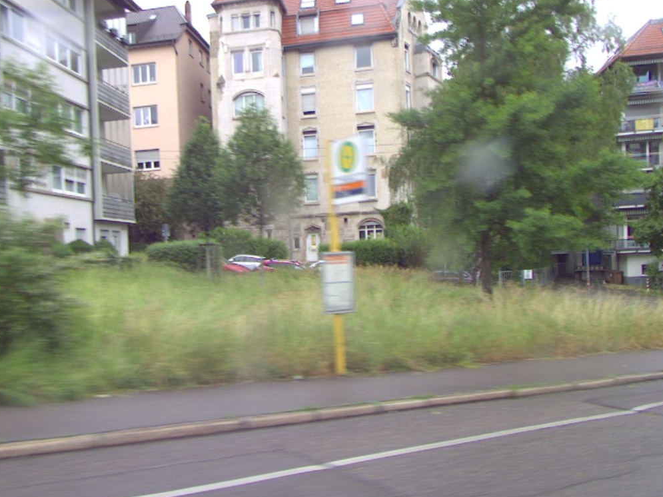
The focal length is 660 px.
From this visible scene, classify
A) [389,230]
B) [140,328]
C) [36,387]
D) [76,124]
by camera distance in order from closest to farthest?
[36,387] → [140,328] → [76,124] → [389,230]

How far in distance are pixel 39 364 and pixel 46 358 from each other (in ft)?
1.38

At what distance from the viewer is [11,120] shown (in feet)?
32.8

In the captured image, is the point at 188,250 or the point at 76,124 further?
the point at 188,250

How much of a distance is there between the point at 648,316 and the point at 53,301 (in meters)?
13.5

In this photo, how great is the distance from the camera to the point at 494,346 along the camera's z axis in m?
12.6

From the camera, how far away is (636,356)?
13.3 meters

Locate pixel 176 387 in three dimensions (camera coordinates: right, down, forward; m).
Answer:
(-2.03, 1.75, 8.34)

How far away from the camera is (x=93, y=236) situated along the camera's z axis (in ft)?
104

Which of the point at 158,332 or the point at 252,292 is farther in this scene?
the point at 252,292

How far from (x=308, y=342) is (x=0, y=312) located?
4.43 meters

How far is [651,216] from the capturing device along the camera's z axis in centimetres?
4552

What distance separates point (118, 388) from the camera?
25.7 ft

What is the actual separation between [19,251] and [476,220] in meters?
12.5

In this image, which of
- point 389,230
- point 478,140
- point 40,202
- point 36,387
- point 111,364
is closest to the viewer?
point 36,387

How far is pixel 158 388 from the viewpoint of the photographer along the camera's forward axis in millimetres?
8189

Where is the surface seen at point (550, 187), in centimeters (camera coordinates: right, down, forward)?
(555, -149, 1802)

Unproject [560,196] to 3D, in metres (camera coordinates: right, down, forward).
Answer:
(5.65, -1.23, 17.53)

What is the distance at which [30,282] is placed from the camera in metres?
8.52

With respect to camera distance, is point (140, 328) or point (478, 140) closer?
point (140, 328)

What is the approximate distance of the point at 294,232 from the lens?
51.9m

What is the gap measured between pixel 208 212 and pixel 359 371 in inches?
527

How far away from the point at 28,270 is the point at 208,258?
2078 cm
